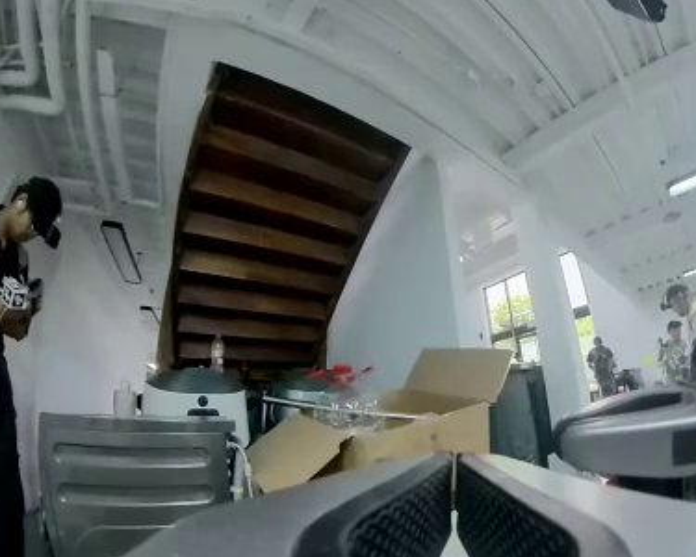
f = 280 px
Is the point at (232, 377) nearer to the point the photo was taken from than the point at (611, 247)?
Yes
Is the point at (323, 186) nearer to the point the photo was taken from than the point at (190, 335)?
Yes
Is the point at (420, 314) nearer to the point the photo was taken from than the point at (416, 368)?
No
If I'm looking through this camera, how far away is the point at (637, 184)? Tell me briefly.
Close to 1.9 meters.
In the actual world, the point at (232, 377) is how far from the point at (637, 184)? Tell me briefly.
Approximately 3.9 meters.
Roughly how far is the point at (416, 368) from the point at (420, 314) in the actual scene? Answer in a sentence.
It's about 0.4 meters.
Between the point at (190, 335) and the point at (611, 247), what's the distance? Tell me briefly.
Looks like 5.1 meters.
